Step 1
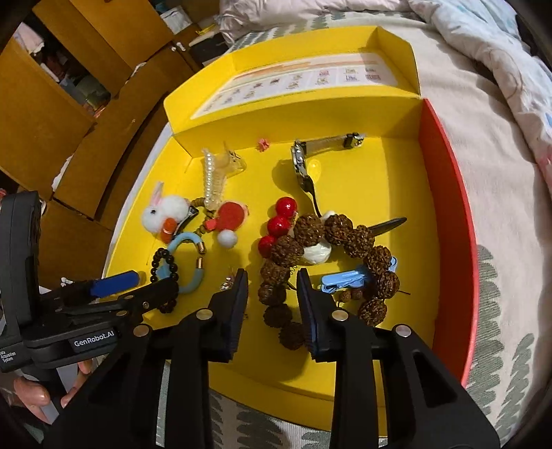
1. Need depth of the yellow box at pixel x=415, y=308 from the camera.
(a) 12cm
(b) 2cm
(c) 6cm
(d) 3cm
(a)
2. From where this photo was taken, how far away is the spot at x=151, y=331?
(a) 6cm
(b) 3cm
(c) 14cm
(a)
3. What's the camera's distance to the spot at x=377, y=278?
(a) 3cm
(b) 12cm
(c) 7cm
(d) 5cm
(b)
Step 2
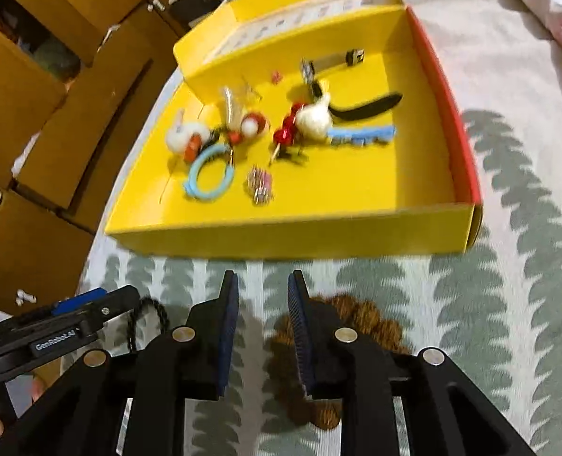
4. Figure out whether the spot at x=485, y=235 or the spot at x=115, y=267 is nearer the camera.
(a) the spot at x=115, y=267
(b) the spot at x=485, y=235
(b)
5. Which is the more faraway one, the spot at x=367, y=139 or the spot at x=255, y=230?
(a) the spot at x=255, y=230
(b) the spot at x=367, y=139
(b)
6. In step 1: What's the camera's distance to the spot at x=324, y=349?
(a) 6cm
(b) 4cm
(a)
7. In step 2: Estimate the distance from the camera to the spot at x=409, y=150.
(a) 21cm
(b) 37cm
(a)
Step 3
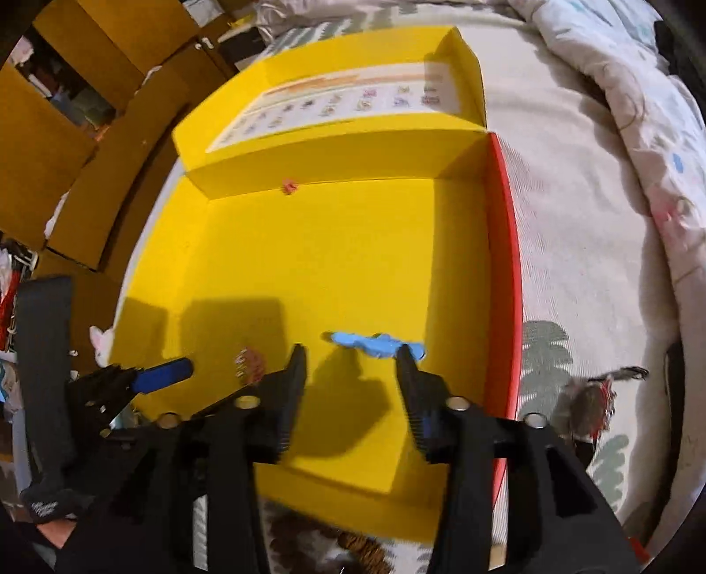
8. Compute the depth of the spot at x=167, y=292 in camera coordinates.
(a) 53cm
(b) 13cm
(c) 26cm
(c)
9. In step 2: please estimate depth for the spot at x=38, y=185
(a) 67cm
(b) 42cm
(a)
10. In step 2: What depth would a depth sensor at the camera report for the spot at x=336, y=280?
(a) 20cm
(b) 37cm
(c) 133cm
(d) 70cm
(a)
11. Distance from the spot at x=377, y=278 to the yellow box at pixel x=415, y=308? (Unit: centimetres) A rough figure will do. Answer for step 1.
4cm.
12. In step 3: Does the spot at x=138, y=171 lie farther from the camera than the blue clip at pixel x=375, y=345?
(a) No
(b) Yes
(b)
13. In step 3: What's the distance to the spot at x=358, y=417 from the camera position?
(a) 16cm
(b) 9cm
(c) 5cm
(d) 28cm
(a)
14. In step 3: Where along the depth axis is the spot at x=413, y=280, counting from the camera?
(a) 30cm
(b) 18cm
(b)
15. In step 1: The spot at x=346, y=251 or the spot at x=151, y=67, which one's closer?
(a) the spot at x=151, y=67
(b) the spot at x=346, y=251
(b)
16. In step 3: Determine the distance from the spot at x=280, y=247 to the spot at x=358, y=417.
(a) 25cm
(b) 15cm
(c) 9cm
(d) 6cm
(b)
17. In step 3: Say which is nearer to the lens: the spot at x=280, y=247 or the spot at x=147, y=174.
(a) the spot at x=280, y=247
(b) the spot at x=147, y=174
(a)
